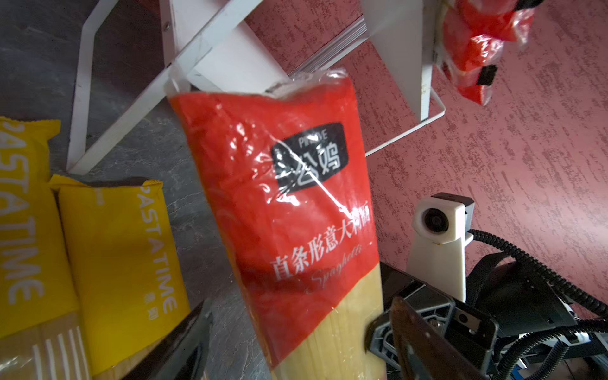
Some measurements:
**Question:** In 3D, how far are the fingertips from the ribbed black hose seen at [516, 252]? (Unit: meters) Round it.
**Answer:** 0.24 m.

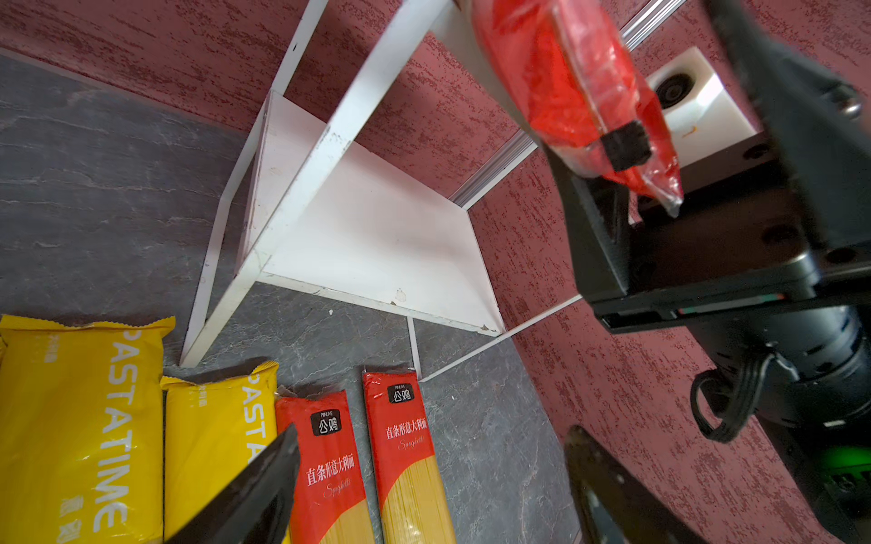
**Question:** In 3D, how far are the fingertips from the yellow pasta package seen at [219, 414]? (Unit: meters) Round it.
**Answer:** 0.25 m.

